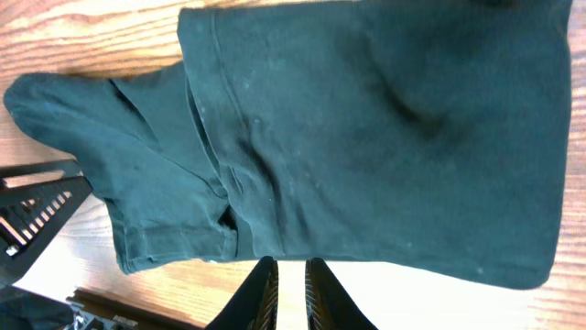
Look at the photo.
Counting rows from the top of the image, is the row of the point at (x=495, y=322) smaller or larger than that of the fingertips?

The row number is larger for the point at (x=495, y=322).

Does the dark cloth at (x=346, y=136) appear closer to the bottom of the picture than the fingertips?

No.

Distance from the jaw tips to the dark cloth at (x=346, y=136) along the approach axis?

Approx. 7.7 centimetres.

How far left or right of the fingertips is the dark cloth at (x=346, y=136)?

I'd say 2.9 centimetres right.

